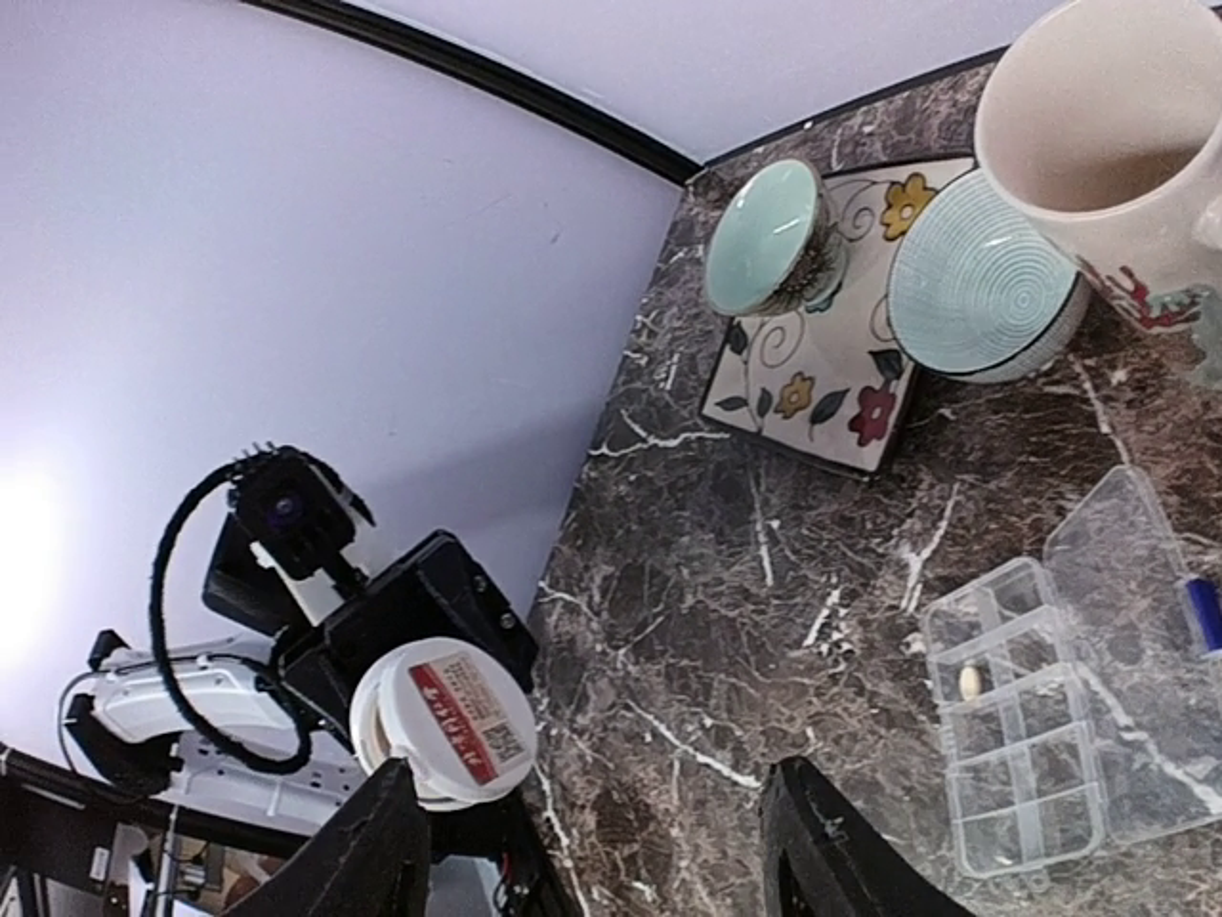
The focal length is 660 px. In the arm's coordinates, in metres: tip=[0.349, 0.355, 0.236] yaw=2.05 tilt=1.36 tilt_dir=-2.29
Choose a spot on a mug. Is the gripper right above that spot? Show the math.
Mug: at (1100, 106)
Spot straight below the gripper: (1094, 782)
Offset right in the picture ~ 0.144 m
Offset up in the picture ~ 0.172 m
Picture right, in the arm's axes = (cos(yaw), sin(yaw)) = (cos(2.05), sin(2.05)) = (-0.461, 0.887)
Picture up, in the arm's axes = (-sin(yaw), cos(yaw)) = (-0.887, -0.461)
Move = offset right * picture right + offset up * picture up = 0.144 * (-0.461, 0.887) + 0.172 * (-0.887, -0.461) = (-0.219, 0.048) m
New position = tip + move = (0.349, 0.355) + (-0.219, 0.048) = (0.130, 0.403) m
Length of the move = sqrt((-0.219)**2 + 0.048**2) = 0.224 m
Lined up (within 0.02 m)? 0.224 >= 0.02, so no
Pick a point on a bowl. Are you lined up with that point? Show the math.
Bowl: at (986, 300)
Spot straight below the gripper: (1094, 782)
Offset right in the picture ~ 0.047 m (measured parallel to the ground, though from here the point appears left of the landing spot)
Offset up in the picture ~ 0.227 m
Picture right, in the arm's axes = (cos(yaw), sin(yaw)) = (cos(2.05), sin(2.05)) = (-0.461, 0.887)
Picture up, in the arm's axes = (-sin(yaw), cos(yaw)) = (-0.887, -0.461)
Move = offset right * picture right + offset up * picture up = 0.047 * (-0.461, 0.887) + 0.227 * (-0.887, -0.461) = (-0.223, -0.063) m
New position = tip + move = (0.349, 0.355) + (-0.223, -0.063) = (0.126, 0.292) m
Length of the move = sqrt((-0.223)**2 + (-0.063)**2) = 0.232 m
Lined up (within 0.02 m)? 0.232 >= 0.02, so no
